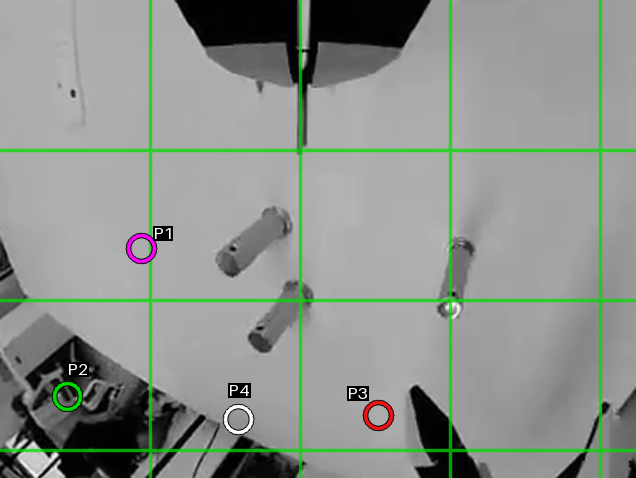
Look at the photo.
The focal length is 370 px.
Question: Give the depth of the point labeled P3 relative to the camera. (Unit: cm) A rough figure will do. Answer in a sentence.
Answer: The camera is 34 cm from the point labeled P3.

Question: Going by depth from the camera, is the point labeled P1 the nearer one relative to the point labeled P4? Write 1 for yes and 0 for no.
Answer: 1

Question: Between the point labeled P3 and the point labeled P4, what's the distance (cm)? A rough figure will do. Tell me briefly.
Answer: About 23 cm apart.

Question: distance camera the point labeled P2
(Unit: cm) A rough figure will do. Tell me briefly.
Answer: 258 cm.

